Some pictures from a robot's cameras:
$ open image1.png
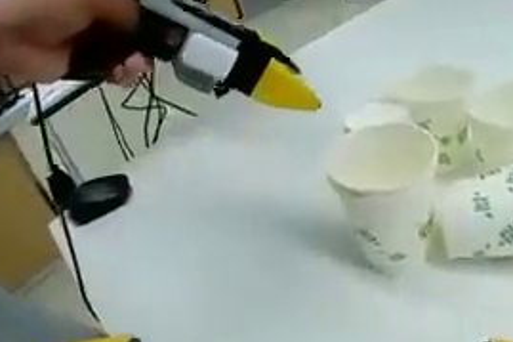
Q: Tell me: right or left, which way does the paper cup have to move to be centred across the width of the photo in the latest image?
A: Left.
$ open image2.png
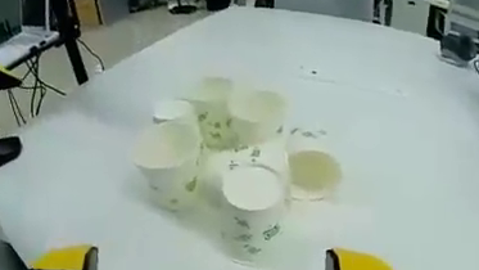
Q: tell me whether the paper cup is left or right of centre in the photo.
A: Left.
